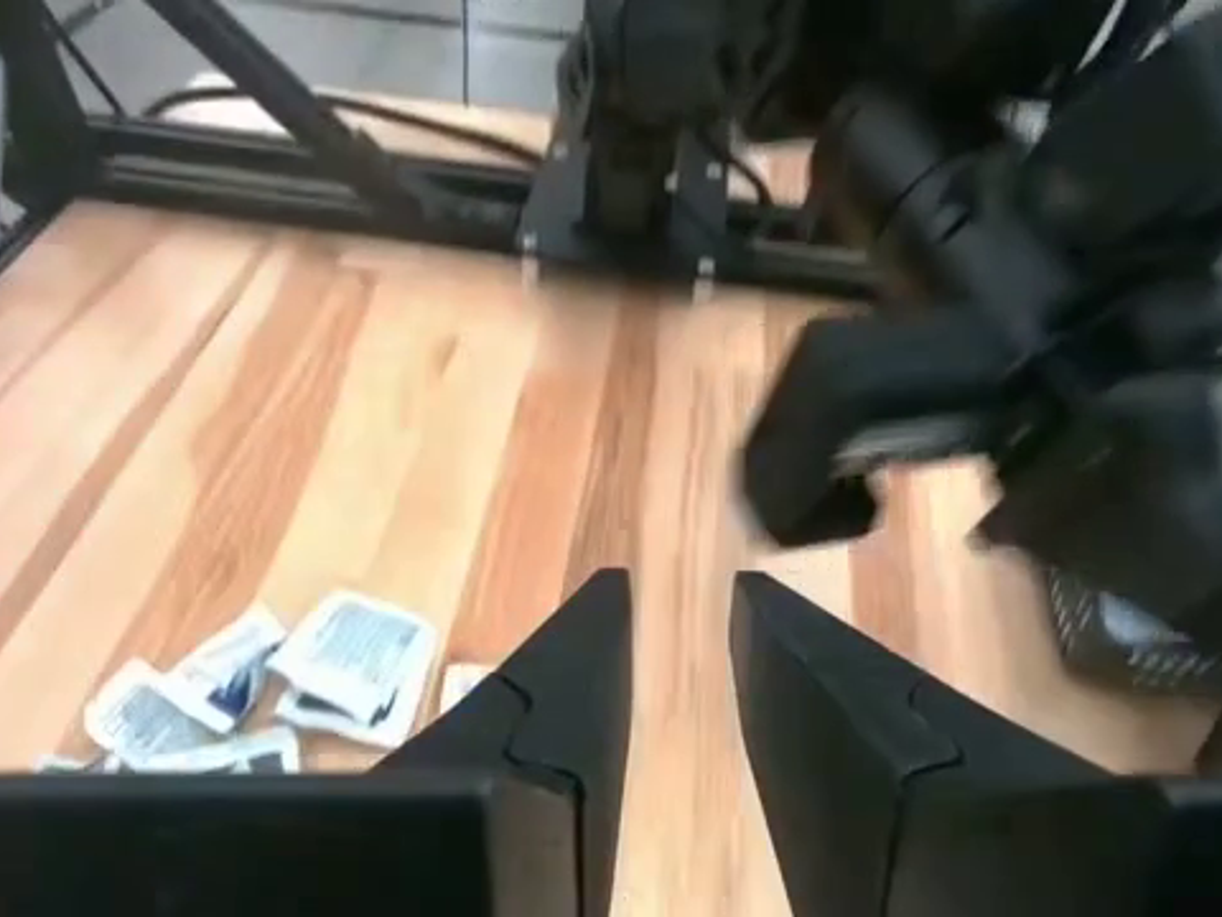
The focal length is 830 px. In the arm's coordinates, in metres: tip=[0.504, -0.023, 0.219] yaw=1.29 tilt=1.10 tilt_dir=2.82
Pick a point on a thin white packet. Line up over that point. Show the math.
Thin white packet: pixel (148, 722)
Spot straight below the gripper: below the picture
Gap right in the picture ~ -0.170 m
Gap up in the picture ~ 0.079 m
Picture right, in the arm's axes = (cos(yaw), sin(yaw)) = (cos(1.29), sin(1.29)) = (0.277, 0.961)
Picture up, in the arm's axes = (-sin(yaw), cos(yaw)) = (-0.961, 0.277)
Move = gap right * picture right + gap up * picture up = -0.170 * (0.277, 0.961) + 0.079 * (-0.961, 0.277) = (-0.123, -0.141) m
Target = tip + move = (0.504, -0.023) + (-0.123, -0.141) = (0.381, -0.164) m
Distance to move = sqrt((-0.123)**2 + (-0.141)**2) = 0.187 m
Lined up before moving (within 0.02 m)? 0.187 >= 0.02, so no
